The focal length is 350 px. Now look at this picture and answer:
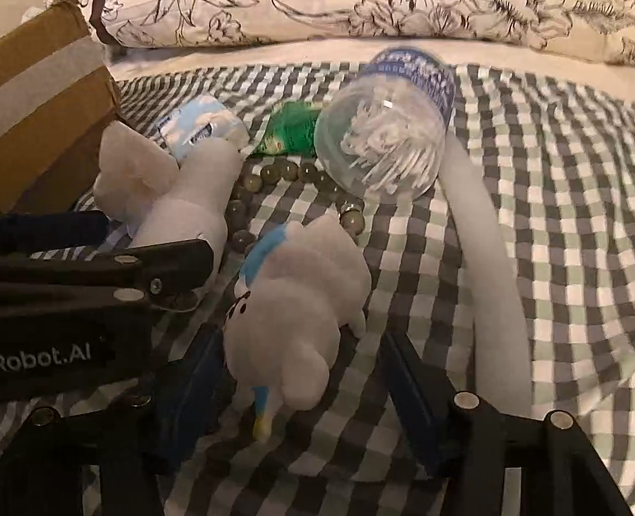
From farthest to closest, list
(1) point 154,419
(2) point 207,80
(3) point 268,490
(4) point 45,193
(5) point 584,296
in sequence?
(2) point 207,80 > (4) point 45,193 > (5) point 584,296 > (3) point 268,490 > (1) point 154,419

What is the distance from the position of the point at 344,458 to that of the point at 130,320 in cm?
8.0

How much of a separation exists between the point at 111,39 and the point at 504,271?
597 millimetres

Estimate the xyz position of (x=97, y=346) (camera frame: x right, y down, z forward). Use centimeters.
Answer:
(-4.7, 1.9, 6.1)

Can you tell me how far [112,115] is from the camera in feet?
0.753

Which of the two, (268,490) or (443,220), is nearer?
(268,490)

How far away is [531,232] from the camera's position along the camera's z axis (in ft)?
0.497

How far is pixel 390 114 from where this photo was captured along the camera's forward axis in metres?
0.148

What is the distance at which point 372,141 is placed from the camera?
157 millimetres

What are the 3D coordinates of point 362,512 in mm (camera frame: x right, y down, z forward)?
(16, 86, 93)

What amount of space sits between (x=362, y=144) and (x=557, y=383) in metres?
0.138

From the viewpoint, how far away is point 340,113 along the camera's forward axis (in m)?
0.159

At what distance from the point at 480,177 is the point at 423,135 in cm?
4.4

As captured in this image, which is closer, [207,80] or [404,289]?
[404,289]

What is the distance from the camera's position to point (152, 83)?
13.42 inches

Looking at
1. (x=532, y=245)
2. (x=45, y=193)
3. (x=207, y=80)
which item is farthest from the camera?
(x=207, y=80)

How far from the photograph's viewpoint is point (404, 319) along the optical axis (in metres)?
0.138

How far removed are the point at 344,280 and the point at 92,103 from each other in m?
0.238

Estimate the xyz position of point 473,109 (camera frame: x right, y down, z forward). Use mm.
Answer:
(111, -103, 210)

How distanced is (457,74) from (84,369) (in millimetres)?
285

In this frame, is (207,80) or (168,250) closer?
(168,250)

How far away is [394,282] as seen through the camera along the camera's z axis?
150mm

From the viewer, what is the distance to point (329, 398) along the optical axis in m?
0.119
